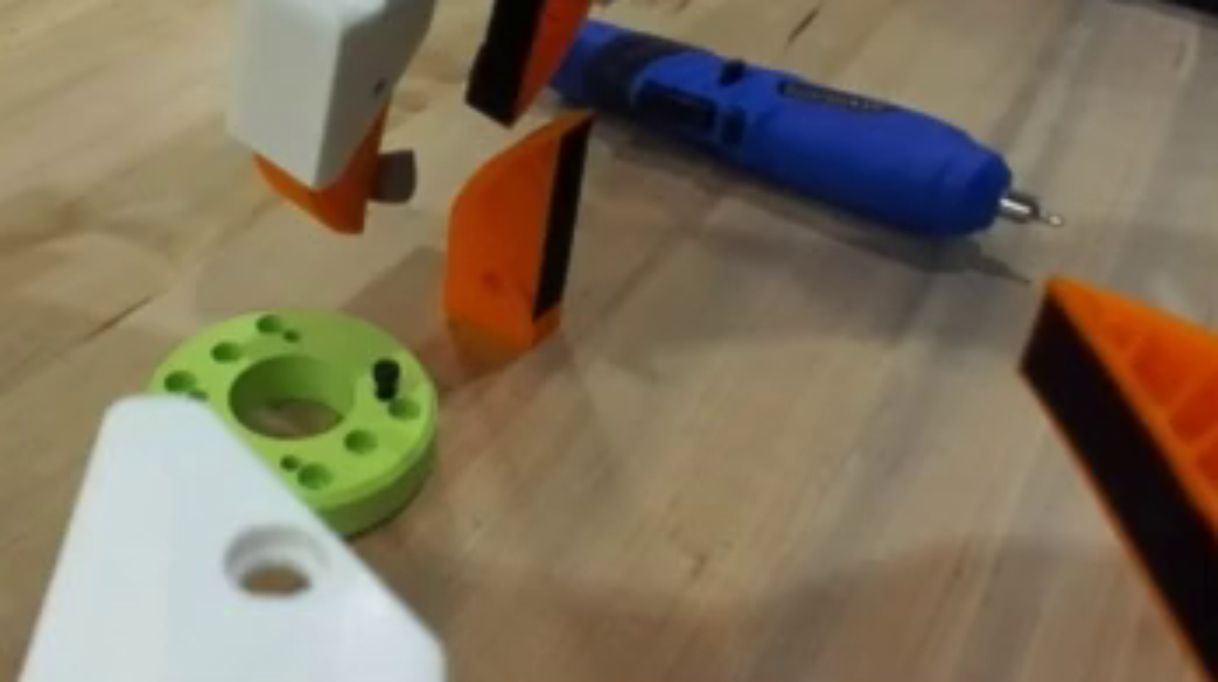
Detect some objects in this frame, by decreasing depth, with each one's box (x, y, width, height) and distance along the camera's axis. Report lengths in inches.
1. blue electric screwdriver: [553, 21, 511, 217]; 19.9 in
2. orange plastic wedge: [441, 112, 151, 241]; 17.1 in
3. green plastic ring: [150, 311, 288, 224]; 15.8 in

